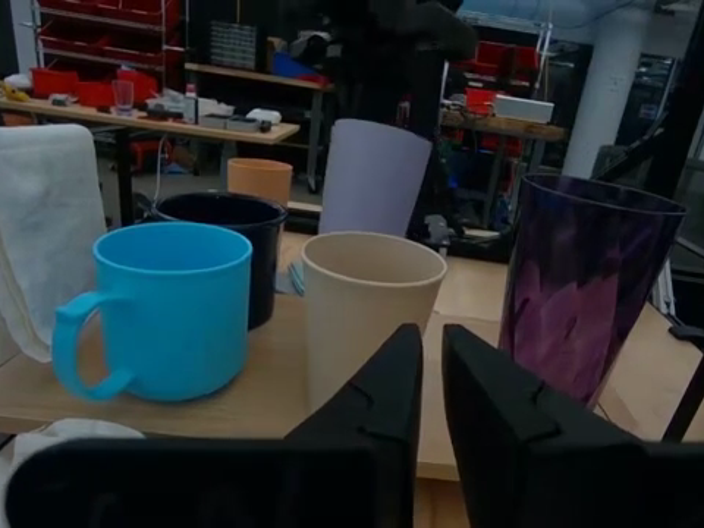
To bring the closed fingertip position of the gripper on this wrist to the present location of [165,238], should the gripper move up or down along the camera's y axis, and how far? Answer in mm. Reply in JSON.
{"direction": "up", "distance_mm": 37}

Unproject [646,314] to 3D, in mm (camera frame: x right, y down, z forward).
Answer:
(410, 70, 622)

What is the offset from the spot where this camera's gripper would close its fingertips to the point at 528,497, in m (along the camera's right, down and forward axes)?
(0.002, 0.009, -0.051)

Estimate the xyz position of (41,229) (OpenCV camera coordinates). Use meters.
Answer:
(-0.185, -0.021, 0.301)

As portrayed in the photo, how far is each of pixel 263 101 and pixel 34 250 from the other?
525.4 centimetres

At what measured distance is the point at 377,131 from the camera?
356 millimetres

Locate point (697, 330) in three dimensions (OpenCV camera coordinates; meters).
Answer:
(0.444, 0.086, 0.566)

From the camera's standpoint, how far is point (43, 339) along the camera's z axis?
29.0cm

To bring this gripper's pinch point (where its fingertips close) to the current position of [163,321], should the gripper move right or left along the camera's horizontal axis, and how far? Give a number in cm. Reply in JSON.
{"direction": "left", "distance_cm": 12.2}

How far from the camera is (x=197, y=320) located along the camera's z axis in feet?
0.904

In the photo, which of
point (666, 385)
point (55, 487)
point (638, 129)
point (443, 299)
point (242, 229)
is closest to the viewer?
point (55, 487)

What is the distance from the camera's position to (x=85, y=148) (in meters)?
0.354

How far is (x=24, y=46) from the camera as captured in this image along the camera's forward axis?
16.851 ft

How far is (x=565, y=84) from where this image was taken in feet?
16.603

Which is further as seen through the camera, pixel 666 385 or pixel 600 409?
pixel 666 385

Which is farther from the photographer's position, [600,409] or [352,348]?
[600,409]

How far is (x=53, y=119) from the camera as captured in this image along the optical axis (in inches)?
101.86

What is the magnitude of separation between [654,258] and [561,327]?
62 mm

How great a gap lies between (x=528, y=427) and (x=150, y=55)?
5859 mm

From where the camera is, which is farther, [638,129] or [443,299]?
[638,129]

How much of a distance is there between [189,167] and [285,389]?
4738 millimetres

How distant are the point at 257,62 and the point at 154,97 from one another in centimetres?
247.9

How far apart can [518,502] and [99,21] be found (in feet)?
20.160

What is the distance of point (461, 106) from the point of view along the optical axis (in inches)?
102.75

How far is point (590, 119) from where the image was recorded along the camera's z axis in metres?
5.048

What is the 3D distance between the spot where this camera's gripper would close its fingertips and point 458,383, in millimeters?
20

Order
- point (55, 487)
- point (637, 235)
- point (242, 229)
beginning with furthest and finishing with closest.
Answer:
point (242, 229) > point (637, 235) > point (55, 487)
